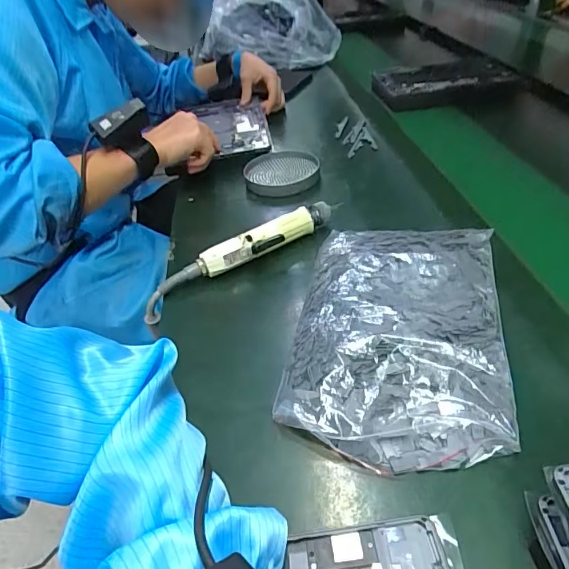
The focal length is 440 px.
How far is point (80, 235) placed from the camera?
731mm

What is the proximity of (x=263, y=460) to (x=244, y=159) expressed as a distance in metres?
0.527

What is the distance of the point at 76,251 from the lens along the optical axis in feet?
2.396

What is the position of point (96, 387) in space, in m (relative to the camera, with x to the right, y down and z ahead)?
(-0.110, 0.060, 0.256)

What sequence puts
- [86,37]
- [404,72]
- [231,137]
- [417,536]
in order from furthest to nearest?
1. [404,72]
2. [231,137]
3. [86,37]
4. [417,536]

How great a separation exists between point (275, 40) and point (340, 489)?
3.741ft

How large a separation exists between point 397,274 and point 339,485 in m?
0.218

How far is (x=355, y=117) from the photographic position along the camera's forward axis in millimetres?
846

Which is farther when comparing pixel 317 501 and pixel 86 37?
pixel 86 37

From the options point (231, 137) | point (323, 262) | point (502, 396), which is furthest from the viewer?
point (231, 137)

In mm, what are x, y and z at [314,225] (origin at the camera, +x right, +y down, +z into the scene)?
(38, -75, 561)

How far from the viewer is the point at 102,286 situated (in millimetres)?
701

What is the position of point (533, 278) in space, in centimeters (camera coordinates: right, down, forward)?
(26.1, -0.6, 46.1)

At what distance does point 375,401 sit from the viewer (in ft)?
1.132

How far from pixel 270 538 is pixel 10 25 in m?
0.580

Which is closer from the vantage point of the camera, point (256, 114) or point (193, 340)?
point (193, 340)

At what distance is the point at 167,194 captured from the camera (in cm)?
95.8

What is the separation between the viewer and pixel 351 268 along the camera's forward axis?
0.459m

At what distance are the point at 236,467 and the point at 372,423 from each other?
0.359ft

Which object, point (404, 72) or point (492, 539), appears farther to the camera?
point (404, 72)

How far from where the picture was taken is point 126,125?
548 mm

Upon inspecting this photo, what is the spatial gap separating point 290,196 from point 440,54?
0.652 meters

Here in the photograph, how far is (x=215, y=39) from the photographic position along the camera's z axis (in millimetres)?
1169
